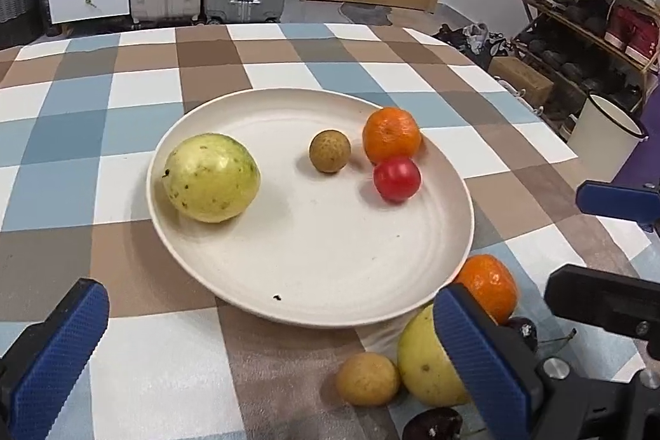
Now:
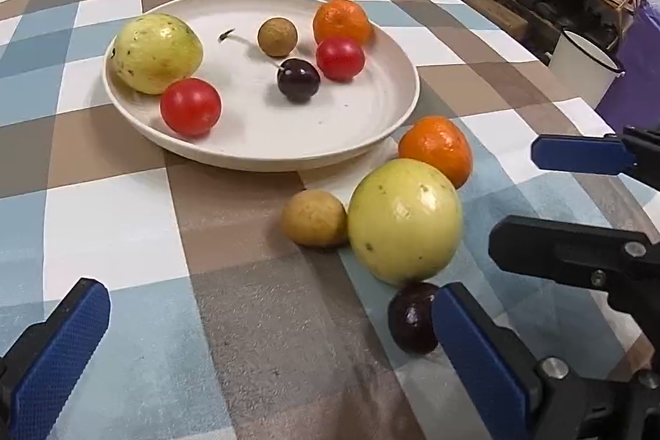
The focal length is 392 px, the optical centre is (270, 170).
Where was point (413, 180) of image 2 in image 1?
hidden
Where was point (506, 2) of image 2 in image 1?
[532, 62]
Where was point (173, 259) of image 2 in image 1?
[227, 412]
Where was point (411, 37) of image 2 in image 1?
[457, 140]
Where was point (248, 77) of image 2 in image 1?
[301, 200]
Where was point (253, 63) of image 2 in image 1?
[305, 180]
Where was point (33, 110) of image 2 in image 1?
[67, 214]
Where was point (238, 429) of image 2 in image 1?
out of view
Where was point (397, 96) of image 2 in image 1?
[449, 229]
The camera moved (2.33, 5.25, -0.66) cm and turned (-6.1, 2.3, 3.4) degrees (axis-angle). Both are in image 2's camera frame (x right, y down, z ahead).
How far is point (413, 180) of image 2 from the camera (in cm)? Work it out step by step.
Same point in image 1: hidden, so can't triangulate
Depth ≈ 14.7 cm
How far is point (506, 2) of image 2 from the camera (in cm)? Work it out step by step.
Same point in image 1: (532, 62)
Lens distortion: too large to triangulate
Depth ≈ 134.9 cm
